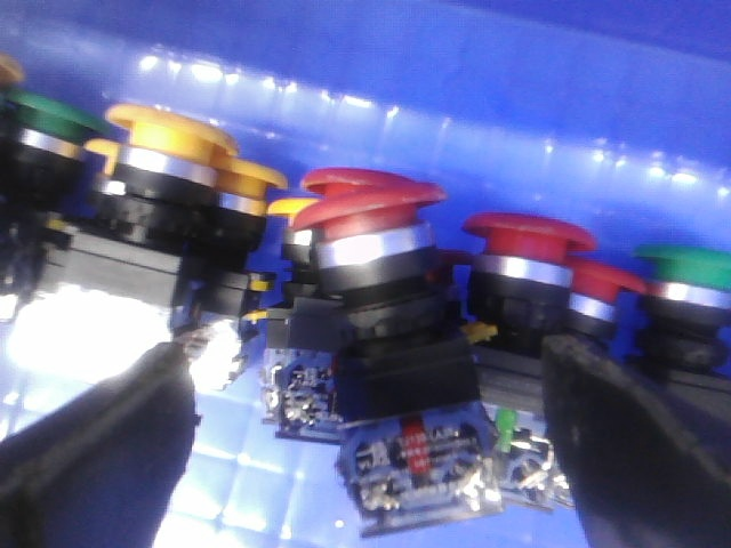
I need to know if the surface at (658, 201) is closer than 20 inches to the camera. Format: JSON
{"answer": true}
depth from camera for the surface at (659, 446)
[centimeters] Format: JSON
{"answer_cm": 7.1}
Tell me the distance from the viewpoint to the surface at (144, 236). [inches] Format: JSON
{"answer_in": 6.5}
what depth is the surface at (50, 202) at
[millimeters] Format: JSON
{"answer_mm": 197}
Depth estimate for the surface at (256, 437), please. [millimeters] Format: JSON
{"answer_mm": 212}
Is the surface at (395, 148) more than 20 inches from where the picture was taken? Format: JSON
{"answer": false}
